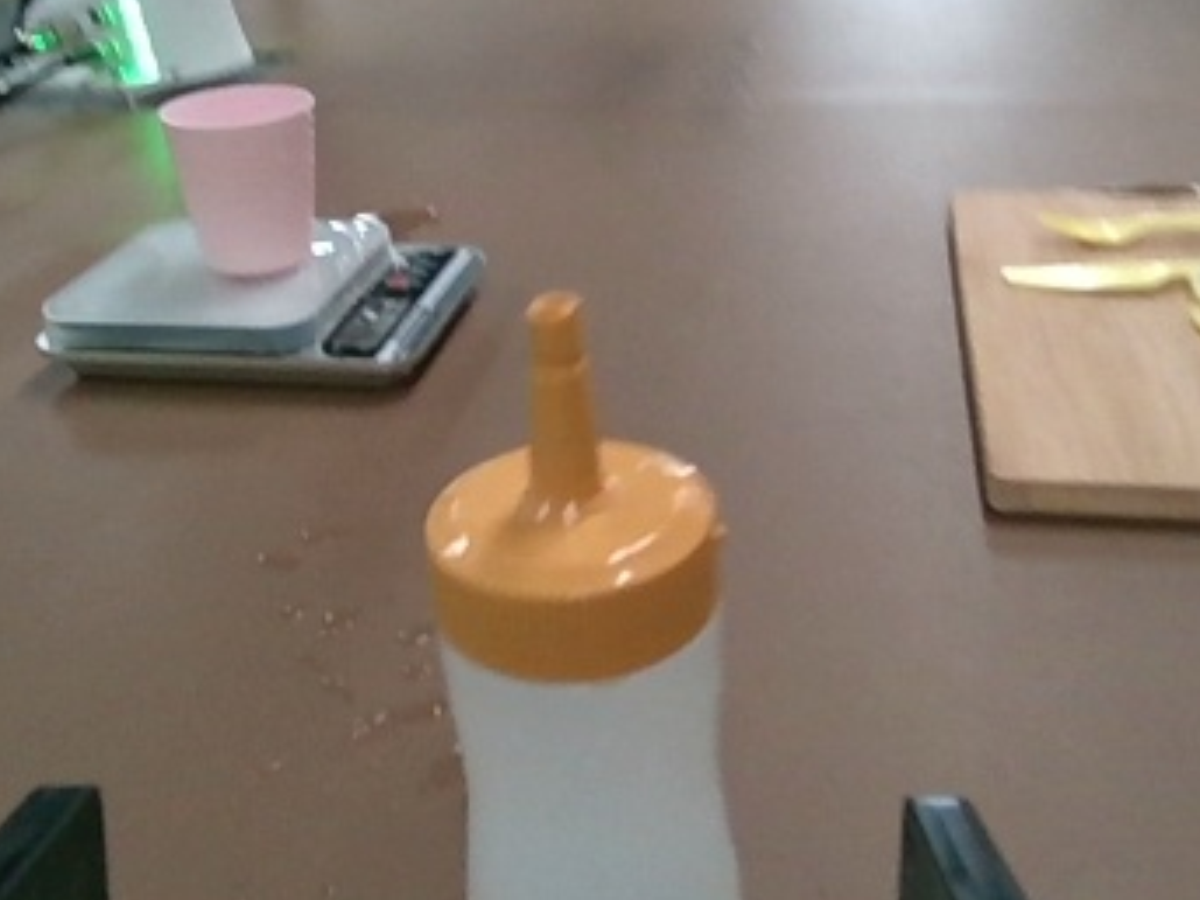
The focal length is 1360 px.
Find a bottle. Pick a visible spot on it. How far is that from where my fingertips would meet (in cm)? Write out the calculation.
Where the fingertips would meet: pixel (515, 822), depth ≈ 16.4 cm
Bottle: pixel (589, 828), depth ≈ 24.5 cm
Forward = object depth − fingertip depth = 24.5 − 16.4 = 8.1 cm
Right of the fingertips ≈ 0.8 cm
Down from the fingertips ≈ 3.1 cm
Distance = √(forward² + right² + down²) = √(8.1² + 0.8² + 3.1²) = 8.7 cm
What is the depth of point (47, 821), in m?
0.14
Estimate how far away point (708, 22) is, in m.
1.35
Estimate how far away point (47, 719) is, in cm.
44.7
